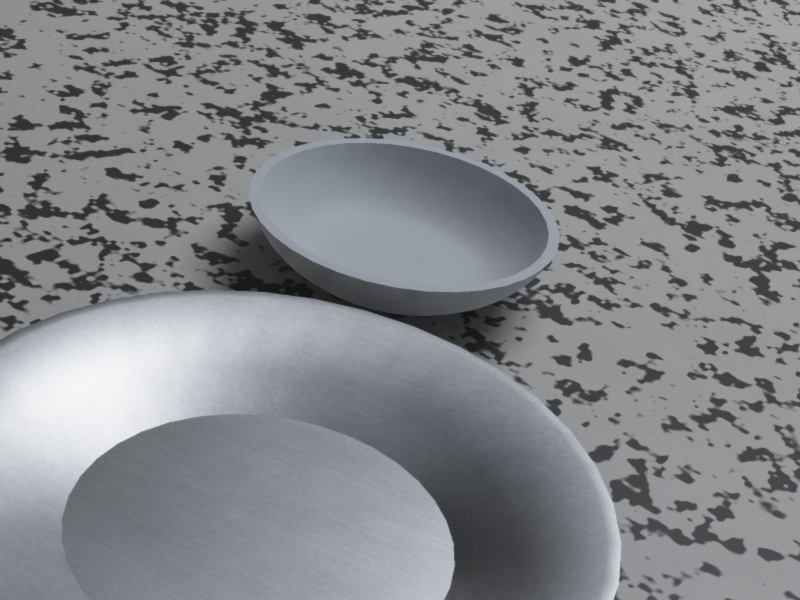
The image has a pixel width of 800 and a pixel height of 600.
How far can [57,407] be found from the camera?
32.9 centimetres

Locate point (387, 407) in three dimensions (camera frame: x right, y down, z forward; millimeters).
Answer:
(-3, 25, 352)

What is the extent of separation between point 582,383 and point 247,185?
12.6 cm

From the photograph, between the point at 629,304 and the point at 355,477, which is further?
the point at 629,304

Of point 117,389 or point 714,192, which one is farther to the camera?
point 714,192

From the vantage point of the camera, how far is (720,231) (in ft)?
1.577

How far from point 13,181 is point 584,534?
0.209 metres

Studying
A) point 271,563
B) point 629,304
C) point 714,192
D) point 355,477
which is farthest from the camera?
point 714,192

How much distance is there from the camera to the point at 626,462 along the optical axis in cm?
36.5

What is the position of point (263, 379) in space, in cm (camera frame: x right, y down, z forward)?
(-3.2, 1.9, 35.5)

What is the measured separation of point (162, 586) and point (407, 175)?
0.606 feet

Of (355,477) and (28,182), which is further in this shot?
(28,182)

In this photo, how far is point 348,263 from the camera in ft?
1.367

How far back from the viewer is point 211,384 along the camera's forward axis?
1.151 feet

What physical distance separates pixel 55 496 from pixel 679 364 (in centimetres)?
17.6

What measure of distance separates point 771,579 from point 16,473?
0.166m

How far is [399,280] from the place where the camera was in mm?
413

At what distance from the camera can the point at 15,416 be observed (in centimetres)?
32.1

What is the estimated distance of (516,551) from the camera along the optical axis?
1.029 ft

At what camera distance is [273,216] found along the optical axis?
1.360 feet

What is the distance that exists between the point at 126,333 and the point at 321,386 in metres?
0.047

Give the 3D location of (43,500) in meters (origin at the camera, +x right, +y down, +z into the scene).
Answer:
(-0.073, 0.041, 0.309)

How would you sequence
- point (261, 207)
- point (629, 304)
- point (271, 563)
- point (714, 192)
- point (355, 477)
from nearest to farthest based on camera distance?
point (271, 563)
point (355, 477)
point (261, 207)
point (629, 304)
point (714, 192)
